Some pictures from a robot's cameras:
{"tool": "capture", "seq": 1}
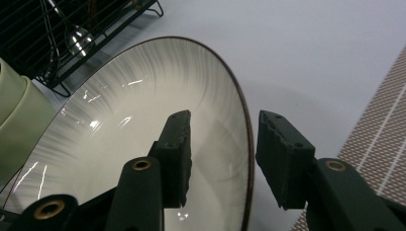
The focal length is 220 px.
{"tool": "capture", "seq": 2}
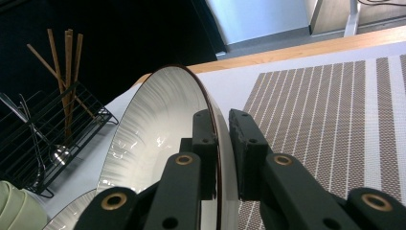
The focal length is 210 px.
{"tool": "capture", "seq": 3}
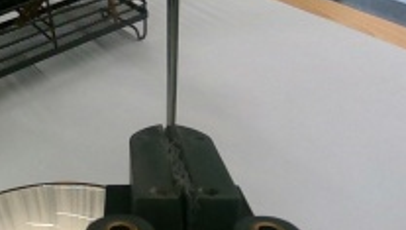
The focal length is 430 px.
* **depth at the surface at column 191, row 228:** 7.8 centimeters
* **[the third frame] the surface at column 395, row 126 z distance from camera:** 34.1 centimeters
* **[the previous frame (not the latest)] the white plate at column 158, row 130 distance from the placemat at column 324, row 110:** 20.0 centimeters
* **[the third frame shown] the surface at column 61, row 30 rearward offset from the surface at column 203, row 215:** 34.3 centimeters
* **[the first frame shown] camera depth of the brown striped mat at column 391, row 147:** 12.4 centimeters
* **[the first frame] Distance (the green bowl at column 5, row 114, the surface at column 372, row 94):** 28.6 centimeters
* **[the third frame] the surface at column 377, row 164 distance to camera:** 30.9 centimeters
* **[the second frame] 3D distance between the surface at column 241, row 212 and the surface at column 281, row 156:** 16.1 centimeters
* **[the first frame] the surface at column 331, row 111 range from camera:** 15.1 centimeters
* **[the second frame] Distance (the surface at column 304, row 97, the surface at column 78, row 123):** 49.2 centimeters
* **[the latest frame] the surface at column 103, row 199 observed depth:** 22.2 centimeters
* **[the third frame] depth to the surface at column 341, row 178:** 29.7 centimeters
